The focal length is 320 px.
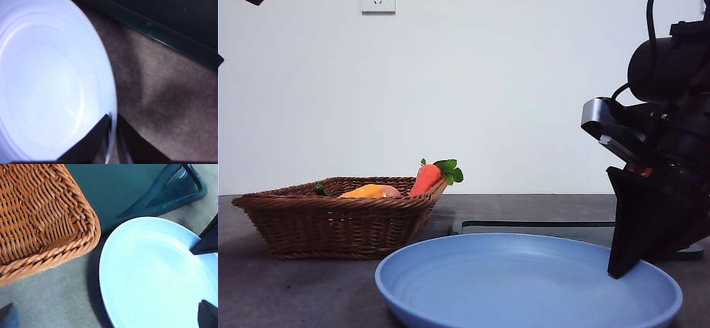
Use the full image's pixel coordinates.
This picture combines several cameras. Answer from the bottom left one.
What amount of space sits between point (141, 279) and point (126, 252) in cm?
3.7

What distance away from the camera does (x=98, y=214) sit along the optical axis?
411 millimetres

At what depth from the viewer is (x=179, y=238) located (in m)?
0.440

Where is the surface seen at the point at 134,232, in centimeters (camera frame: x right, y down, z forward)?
(3.2, -1.7, 40.7)

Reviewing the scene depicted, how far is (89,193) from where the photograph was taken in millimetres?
423

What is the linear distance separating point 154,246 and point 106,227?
0.071 meters

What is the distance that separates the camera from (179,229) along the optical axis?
436mm

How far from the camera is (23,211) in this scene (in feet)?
1.158

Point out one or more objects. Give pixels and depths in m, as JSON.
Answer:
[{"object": "flat dark tray", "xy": [125, 168], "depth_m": 0.483}, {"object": "brown wicker basket", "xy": [39, 196], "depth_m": 0.347}]

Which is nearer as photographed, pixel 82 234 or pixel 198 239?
pixel 82 234

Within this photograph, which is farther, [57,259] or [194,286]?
[194,286]

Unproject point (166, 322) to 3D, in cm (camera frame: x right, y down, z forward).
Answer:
(6.5, 8.7, 37.5)

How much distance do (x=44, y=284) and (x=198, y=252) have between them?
21.5 cm

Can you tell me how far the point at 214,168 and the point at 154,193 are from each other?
18.8 cm

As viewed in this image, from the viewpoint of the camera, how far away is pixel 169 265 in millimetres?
423

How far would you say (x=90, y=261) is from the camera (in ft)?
1.229

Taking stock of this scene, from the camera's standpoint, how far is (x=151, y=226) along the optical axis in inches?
16.57

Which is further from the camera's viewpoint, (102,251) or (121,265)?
(121,265)
